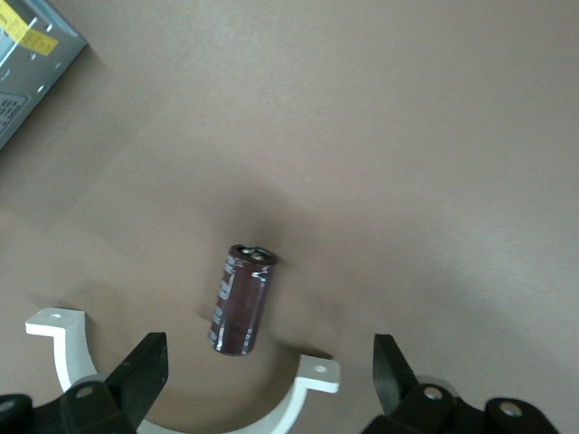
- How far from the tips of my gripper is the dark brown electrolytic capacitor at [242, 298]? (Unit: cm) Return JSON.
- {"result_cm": 4.7}
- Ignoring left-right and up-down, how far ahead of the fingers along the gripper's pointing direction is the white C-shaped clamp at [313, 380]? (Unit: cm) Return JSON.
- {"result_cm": 4.3}
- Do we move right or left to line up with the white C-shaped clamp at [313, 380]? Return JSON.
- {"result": "right"}
